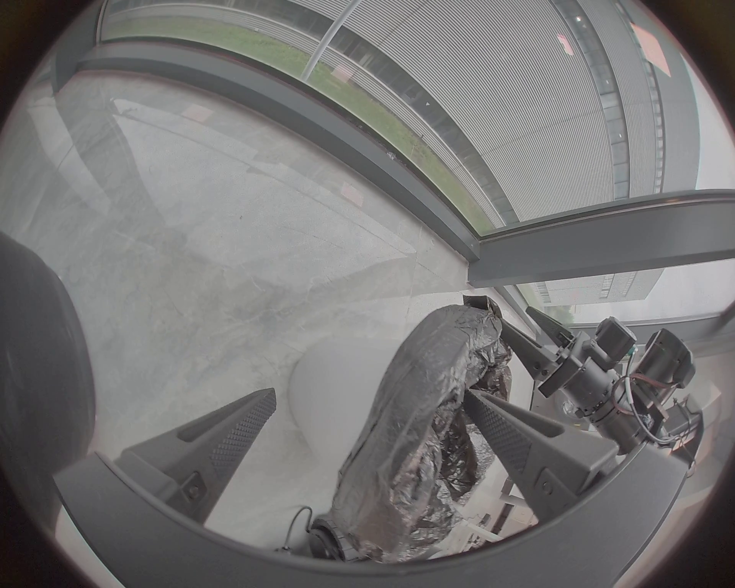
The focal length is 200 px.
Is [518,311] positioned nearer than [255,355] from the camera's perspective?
No

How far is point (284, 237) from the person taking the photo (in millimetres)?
301

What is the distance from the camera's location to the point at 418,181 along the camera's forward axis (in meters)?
0.453

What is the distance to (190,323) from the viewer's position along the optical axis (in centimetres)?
21.2

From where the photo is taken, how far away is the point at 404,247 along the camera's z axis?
1.527ft

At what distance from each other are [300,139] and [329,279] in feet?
0.949

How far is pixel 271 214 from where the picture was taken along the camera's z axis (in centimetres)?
29.0

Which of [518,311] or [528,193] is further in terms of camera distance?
[518,311]

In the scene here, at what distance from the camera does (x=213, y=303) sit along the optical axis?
0.233m

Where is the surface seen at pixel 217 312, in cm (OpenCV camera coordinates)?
(-20.9, 2.4, 23.6)

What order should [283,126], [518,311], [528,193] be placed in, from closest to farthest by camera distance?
[283,126]
[528,193]
[518,311]

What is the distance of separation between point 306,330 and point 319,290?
0.070 m

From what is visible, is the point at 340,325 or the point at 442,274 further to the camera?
the point at 442,274

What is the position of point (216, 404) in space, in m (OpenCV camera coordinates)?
(-0.217, 0.157, 0.220)

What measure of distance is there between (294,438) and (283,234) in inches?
13.39

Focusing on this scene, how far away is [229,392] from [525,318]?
1514 millimetres

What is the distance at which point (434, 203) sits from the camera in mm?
481

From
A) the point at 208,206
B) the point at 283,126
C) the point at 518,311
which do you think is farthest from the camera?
the point at 518,311

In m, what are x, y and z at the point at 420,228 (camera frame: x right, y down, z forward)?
(0.142, -0.179, 0.510)

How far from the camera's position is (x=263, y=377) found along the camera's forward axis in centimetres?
26.6

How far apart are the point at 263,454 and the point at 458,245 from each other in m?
0.695

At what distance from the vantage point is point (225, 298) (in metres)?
0.244

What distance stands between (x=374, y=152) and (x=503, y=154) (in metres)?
0.291
